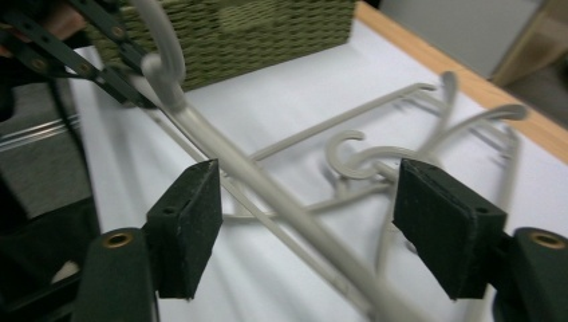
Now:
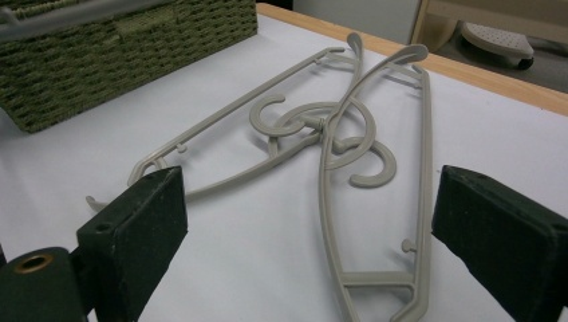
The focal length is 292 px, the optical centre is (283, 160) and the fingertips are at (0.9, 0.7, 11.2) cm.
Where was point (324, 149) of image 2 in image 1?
[391, 201]
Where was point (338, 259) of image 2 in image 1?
out of view
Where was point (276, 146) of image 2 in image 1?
[345, 187]
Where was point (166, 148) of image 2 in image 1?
[245, 164]
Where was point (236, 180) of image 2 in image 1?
[301, 213]
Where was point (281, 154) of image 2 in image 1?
[348, 198]
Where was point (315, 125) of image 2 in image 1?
[388, 176]
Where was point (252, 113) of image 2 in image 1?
[329, 146]
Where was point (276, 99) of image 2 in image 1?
[356, 136]
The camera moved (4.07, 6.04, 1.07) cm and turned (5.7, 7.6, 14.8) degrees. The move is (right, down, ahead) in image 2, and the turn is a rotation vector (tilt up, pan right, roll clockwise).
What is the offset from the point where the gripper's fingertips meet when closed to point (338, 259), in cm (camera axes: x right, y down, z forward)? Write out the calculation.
Same point in image 1: out of view, so can't triangulate
Estimated depth ≈ 21.2 cm
Right of the camera = (x − centre x) × depth / focal length = (338 − 283) × 21.2 / 292 = 4.0 cm
Down from the camera = (y − centre y) × depth / focal length = (259 − 160) × 21.2 / 292 = 7.2 cm
From the fingertips = (right, down, depth) − fingertips = (4.0, 7.2, 21.2) − (0.9, 0.7, 11.2) = (3.1, 6.5, 10.0) cm
Between the fingers? no
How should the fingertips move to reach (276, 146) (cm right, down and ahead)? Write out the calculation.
Same point in image 1: (345, 187)
Lens distortion: small
Without the rotation = (345, 187) rotated by (-5.7, -7.6, -14.8) degrees = (315, 204)
Parallax in y = 204 − 146 = 58 px
Pixels from centre = 204 − 160 = 44 px
Depth = (focal length × move down − pixels from centre × move ahead) / parallax = (292 × 6.04 − 44 × 1.07) / 58 = (1763.68 − 47.08) / 58 = 1716.6 / 58 = 29.6 cm
Right of the camera = (x − centre x) × depth / focal length = (276 − 283) × 29.6 / 292 = -0.7 cm
Down from the camera = (y − centre y) × depth / focal length = (146 − 160) × 29.6 / 292 = -1.4 cm
From the fingertips = (right, down, depth) − fingertips = (-0.7, -1.4, 29.6) − (0.9, 0.7, 11.2) = (-1.6, -2.1, 18.4) cm
Between the fingers? no
